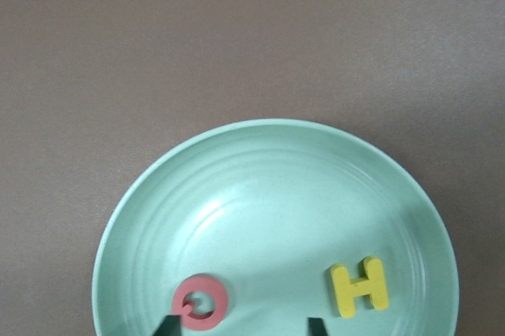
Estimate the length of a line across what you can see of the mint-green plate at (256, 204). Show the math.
Actual size ≈ 19.4 cm
Edges: (95, 322), (440, 217)
Apparent size = √((440 - 95)² + (322 - 217)²) = 361 px
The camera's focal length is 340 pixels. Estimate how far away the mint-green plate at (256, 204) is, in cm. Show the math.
Depth = focal length × actual size / apparent size = 340 × 19.4 / 361 = 18.3 cm
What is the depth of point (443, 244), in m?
0.18
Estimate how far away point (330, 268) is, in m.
0.21
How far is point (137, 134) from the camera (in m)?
0.20
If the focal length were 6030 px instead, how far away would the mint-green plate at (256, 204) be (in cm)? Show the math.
Depth = focal length × actual size / apparent size = 6030 × 19.4 / 361 = 324.0 cm
